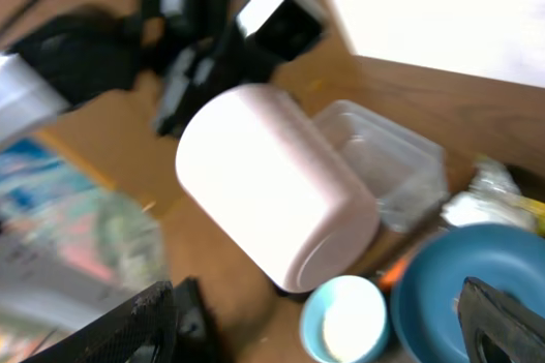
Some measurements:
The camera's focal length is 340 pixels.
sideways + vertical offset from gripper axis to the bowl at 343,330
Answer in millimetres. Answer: 33 mm to the right / 304 mm down.
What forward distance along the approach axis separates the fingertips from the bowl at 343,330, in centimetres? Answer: Approximately 26.5 cm.
